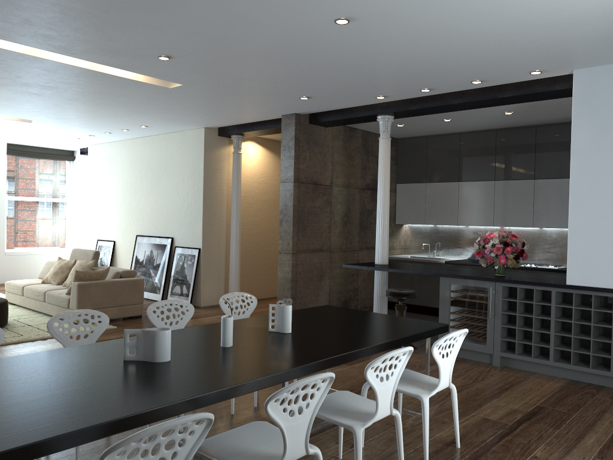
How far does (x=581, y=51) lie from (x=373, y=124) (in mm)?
3857

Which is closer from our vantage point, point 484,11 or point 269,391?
point 484,11

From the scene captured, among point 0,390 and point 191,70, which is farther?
point 191,70

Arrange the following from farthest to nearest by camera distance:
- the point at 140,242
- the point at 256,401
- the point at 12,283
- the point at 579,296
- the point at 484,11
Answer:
the point at 140,242
the point at 12,283
the point at 579,296
the point at 256,401
the point at 484,11

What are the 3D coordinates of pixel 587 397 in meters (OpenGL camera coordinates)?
(2.47, -1.47, -4.67)

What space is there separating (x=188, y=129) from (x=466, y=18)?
609 centimetres

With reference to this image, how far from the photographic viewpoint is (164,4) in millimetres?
3757

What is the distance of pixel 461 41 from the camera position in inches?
172

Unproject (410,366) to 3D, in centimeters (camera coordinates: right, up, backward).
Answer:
(108, -142, -554)

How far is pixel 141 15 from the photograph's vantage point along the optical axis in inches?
157

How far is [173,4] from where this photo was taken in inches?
148

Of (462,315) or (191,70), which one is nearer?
(191,70)

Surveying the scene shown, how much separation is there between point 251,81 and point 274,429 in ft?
13.5

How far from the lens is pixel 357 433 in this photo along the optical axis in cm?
272

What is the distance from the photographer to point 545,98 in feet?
19.1

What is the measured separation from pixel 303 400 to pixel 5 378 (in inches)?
98.3

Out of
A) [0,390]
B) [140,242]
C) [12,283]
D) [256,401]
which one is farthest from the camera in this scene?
[140,242]

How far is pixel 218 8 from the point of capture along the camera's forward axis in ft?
12.5

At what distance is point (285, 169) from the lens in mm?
7571

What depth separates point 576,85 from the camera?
16.6 feet

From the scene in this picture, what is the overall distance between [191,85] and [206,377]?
4288 millimetres

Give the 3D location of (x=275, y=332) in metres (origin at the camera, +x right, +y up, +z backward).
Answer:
(-0.21, -0.69, -3.58)

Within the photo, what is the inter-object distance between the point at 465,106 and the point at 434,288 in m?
3.26
